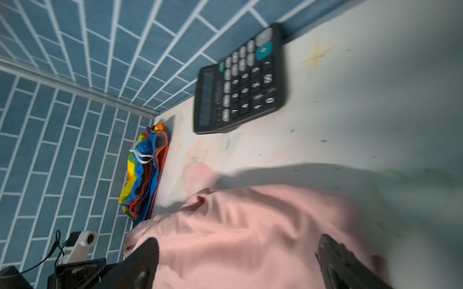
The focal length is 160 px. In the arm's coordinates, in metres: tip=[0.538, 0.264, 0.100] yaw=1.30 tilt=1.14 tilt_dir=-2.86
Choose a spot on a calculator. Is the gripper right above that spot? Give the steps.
Calculator: pixel (240, 85)
Going straight down, the gripper lands at: (293, 237)
Error right in the image ≈ -0.035 m
Error up in the image ≈ 0.165 m
Image right, in the arm's axes = (cos(yaw), sin(yaw)) = (cos(1.30), sin(1.30)) = (0.267, 0.964)
Image up, in the arm's axes = (-sin(yaw), cos(yaw)) = (-0.964, 0.267)
Move = error right × image right + error up × image up = -0.035 × (0.267, 0.964) + 0.165 × (-0.964, 0.267) = (-0.168, 0.010) m
Target = tip + move = (0.538, 0.264) + (-0.168, 0.010) = (0.370, 0.274) m
Distance to move = √((-0.168)² + 0.010²) = 0.168 m
Lined up (within 0.02 m)? 0.168 ≥ 0.02, so no
